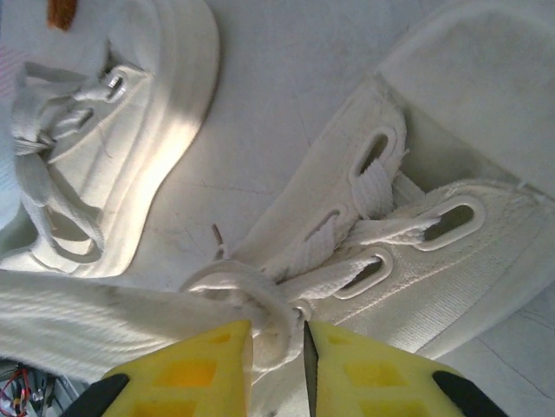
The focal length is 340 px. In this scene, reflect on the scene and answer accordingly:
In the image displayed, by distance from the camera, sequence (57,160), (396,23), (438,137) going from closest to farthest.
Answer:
(438,137), (396,23), (57,160)

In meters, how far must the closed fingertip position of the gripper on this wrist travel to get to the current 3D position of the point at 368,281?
0.038

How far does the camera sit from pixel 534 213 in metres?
0.096

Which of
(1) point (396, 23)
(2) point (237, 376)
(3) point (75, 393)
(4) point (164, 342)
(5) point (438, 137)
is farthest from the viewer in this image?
(3) point (75, 393)

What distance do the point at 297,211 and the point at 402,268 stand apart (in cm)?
5.0

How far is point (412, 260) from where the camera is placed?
109 millimetres

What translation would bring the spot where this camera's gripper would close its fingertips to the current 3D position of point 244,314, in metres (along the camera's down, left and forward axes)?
(-0.004, 0.010, 0.009)

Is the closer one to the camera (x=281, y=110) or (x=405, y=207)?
(x=405, y=207)

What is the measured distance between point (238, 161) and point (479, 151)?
0.504 ft

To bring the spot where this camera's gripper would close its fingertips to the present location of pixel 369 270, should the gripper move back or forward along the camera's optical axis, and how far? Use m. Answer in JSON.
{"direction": "forward", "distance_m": 0.026}

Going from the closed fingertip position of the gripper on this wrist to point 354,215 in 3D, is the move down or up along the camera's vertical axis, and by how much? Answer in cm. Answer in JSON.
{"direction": "up", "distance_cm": 3.3}

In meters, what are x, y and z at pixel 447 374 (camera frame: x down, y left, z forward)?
(0.031, -0.032, 0.063)

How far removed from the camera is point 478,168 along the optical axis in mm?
104

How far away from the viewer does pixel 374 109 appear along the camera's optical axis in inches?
5.08

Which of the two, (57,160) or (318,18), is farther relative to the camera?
(57,160)

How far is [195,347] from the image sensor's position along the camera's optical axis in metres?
0.074

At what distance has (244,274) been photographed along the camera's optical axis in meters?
0.107

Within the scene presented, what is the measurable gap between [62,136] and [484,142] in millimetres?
244

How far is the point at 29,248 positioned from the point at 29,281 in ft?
0.714

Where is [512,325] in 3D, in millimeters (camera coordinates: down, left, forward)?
(47, -97, 138)

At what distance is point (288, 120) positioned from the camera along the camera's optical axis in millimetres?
204

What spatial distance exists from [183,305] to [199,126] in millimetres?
181

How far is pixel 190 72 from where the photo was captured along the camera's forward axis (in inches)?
8.61

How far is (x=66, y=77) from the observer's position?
0.829 feet

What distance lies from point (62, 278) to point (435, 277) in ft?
0.347

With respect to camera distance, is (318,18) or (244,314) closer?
(244,314)

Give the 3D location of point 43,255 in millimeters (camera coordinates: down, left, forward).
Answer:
(35, 175, 257)
